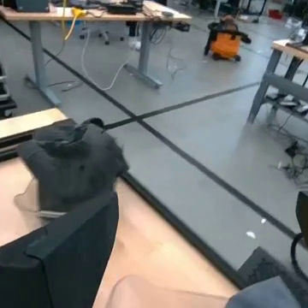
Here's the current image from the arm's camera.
> Find the depth of point (13, 94).
2.60 metres
> Camera distance of the dark hat at (71, 162)?
0.57 metres
> Which object lies further away from the lens, point (244, 45) or point (26, 105)?
Point (244, 45)
